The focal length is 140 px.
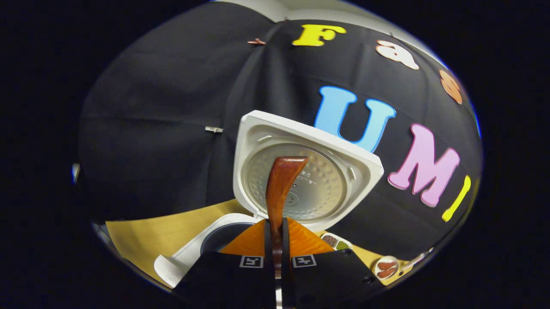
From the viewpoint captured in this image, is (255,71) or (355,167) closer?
(355,167)

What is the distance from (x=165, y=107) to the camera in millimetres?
582

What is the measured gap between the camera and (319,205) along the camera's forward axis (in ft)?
0.71

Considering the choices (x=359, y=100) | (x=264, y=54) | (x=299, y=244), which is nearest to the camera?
(x=299, y=244)

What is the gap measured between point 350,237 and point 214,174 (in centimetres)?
81.8

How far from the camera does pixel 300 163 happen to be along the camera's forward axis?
10.4 cm

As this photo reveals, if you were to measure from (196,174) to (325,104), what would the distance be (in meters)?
0.79

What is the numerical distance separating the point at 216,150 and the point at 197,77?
50.7 centimetres

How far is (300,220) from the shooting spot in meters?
0.24

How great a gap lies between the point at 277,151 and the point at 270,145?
1.5 centimetres

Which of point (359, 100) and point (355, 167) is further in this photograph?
point (359, 100)

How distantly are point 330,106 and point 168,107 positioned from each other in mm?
890

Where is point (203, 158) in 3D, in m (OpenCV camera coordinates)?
(-0.389, 0.003, 0.671)

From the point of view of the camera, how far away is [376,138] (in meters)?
0.44

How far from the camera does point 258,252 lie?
0.07 metres

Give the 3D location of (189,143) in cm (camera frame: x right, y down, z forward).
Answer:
(-48.9, -9.3, 66.7)

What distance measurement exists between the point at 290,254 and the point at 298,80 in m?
0.66

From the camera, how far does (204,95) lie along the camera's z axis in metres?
0.58

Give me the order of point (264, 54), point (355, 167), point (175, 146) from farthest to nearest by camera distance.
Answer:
point (175, 146) > point (264, 54) > point (355, 167)

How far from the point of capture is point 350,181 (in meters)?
0.18

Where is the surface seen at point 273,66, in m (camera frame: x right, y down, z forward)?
(-0.011, -0.515, 0.539)

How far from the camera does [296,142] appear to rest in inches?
7.22

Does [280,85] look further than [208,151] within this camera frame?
No
